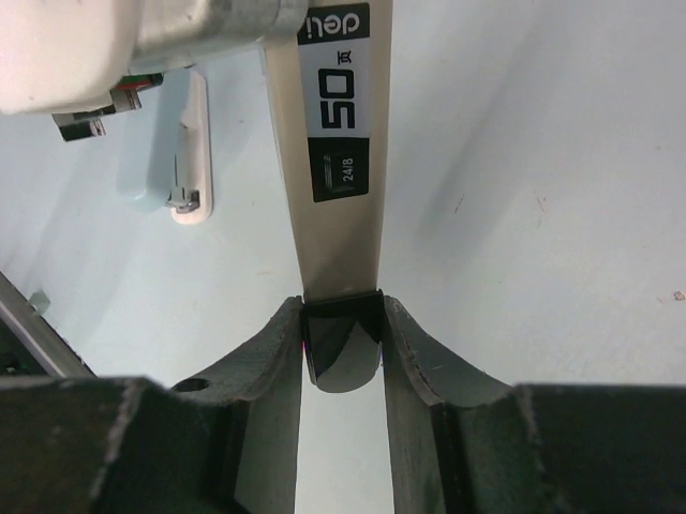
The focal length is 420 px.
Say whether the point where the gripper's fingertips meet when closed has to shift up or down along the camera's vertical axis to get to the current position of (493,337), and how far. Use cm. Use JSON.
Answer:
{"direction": "down", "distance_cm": 2.2}

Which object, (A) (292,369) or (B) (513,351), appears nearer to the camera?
(A) (292,369)

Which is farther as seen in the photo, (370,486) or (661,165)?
(370,486)

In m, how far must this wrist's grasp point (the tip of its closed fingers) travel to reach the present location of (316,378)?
0.028

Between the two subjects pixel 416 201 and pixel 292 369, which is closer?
pixel 292 369

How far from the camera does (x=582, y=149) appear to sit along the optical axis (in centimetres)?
19.8

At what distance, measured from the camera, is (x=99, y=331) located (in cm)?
30.9

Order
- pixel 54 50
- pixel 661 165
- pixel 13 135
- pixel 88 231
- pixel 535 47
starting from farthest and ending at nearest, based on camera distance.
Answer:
pixel 13 135 > pixel 88 231 > pixel 535 47 > pixel 661 165 > pixel 54 50

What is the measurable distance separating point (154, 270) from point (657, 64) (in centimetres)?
31.0

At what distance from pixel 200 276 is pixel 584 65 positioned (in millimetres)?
248

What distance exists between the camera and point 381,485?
224mm

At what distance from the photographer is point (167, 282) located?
0.943ft

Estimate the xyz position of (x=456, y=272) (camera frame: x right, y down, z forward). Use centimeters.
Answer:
(5.6, 0.7, 21.6)

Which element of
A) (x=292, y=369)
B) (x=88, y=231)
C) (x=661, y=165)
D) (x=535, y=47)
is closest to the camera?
(x=292, y=369)

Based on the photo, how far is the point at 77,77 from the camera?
2.40 inches

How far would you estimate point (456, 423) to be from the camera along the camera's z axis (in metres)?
0.046

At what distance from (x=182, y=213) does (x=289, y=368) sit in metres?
0.222

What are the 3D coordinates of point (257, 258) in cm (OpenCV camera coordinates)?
(-5.6, -0.1, 26.1)

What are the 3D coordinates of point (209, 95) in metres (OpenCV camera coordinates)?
(-0.094, -0.112, 0.283)

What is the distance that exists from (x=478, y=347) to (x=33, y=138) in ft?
1.273

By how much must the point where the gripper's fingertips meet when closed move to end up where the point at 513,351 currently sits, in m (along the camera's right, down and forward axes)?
(0.082, 0.028, 0.054)

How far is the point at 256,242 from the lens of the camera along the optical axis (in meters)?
0.262

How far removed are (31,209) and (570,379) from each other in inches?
16.13

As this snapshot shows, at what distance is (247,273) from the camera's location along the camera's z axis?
0.264m

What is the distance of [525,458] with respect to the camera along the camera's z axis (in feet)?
0.112

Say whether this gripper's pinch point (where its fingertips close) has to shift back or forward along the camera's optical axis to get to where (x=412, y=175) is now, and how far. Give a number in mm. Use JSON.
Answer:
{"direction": "forward", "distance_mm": 79}

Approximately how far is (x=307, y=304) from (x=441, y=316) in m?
0.105
